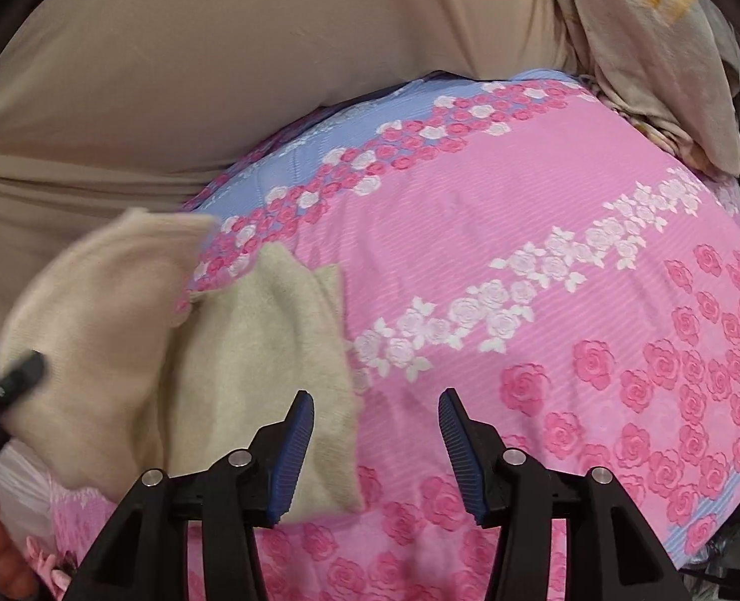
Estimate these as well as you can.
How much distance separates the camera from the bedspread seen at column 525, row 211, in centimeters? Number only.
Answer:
25.5
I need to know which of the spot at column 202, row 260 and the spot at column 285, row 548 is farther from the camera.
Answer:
spot at column 202, row 260
